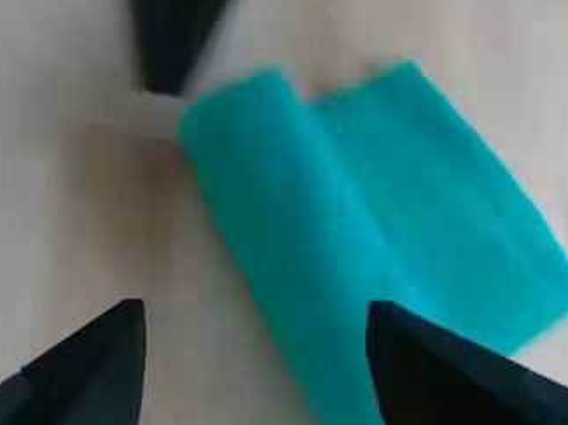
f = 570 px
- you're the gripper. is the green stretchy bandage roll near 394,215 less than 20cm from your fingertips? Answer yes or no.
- Yes
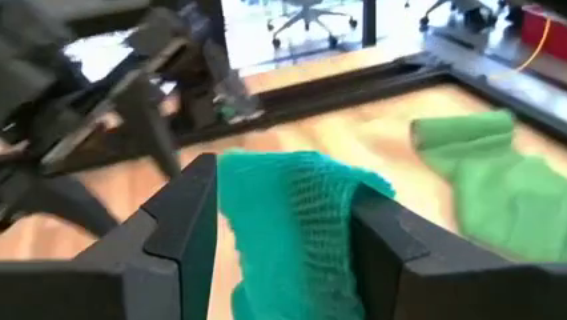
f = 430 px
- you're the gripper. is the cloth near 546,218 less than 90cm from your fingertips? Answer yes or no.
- Yes
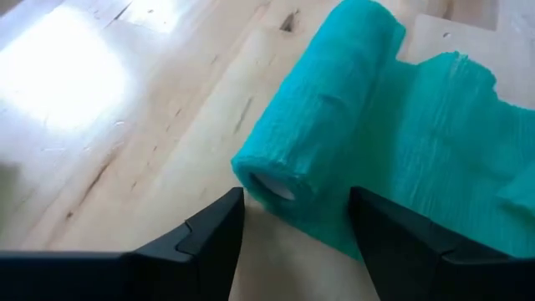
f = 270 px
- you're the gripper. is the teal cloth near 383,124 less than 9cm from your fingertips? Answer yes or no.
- Yes
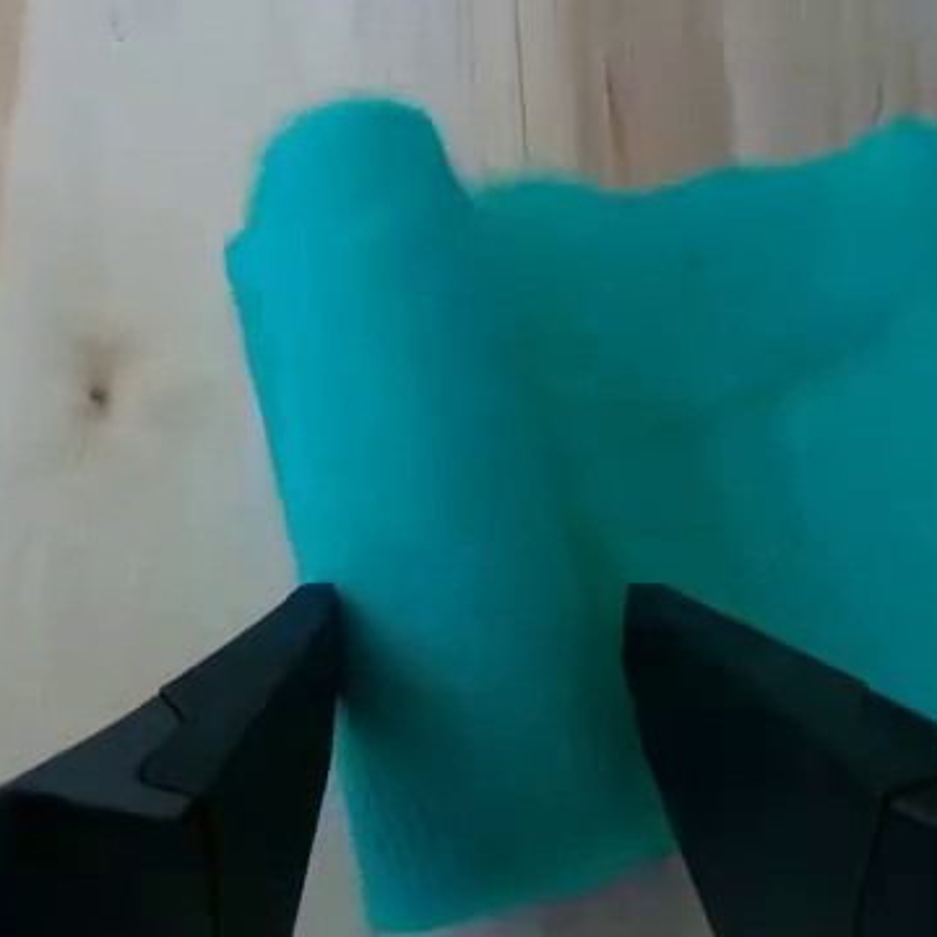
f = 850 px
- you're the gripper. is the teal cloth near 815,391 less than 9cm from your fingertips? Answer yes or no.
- Yes
